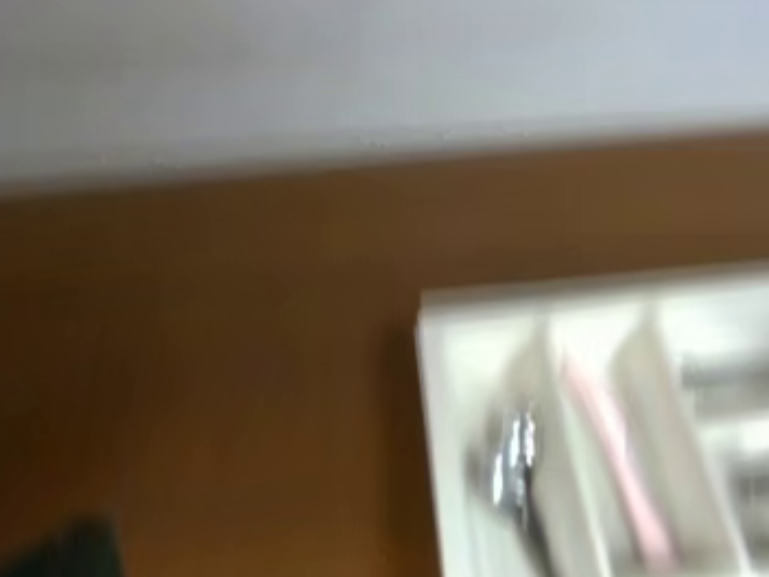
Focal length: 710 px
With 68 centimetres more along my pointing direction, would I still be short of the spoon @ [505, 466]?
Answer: Nope.
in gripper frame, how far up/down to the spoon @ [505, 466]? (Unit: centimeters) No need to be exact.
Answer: Down by 25 centimetres.
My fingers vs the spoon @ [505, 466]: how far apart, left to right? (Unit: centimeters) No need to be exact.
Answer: Right by 3 centimetres.
